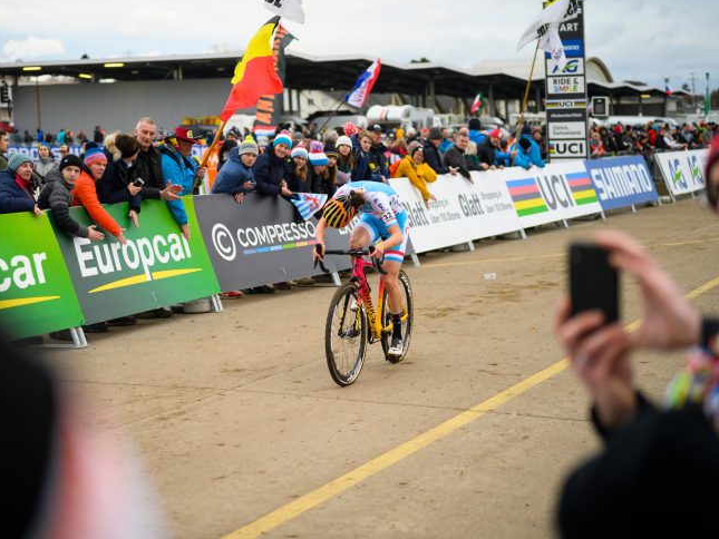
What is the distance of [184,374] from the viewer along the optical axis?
8.94m

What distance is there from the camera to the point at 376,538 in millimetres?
4909

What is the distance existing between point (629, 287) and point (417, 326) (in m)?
3.45

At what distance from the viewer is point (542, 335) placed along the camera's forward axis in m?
10.1

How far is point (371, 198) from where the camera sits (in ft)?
29.2

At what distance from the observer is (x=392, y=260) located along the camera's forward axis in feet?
29.5

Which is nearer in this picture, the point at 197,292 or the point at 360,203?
the point at 360,203

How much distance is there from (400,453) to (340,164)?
9.90 meters

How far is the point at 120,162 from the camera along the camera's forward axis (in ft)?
38.5

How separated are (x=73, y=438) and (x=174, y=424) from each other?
19.5ft

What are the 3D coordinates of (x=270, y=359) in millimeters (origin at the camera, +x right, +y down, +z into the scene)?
(-834, 839, 9481)

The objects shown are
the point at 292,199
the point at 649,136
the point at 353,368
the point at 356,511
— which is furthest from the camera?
the point at 649,136

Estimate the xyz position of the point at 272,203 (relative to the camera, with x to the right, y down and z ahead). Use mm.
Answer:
(-1216, -927, 14180)

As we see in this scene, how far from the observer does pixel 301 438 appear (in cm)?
674

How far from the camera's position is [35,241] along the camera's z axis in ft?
33.6

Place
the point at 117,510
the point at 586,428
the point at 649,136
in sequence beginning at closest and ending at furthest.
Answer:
1. the point at 117,510
2. the point at 586,428
3. the point at 649,136

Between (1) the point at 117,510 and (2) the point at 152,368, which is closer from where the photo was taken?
(1) the point at 117,510

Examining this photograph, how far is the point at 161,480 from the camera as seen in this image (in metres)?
5.94

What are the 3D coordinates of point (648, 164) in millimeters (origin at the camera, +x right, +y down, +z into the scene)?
(9161, -3342, 32103)

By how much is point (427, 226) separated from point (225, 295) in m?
5.00

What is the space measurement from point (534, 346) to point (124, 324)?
487cm

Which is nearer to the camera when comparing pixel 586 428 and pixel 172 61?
pixel 586 428

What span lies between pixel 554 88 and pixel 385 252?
19.7 m
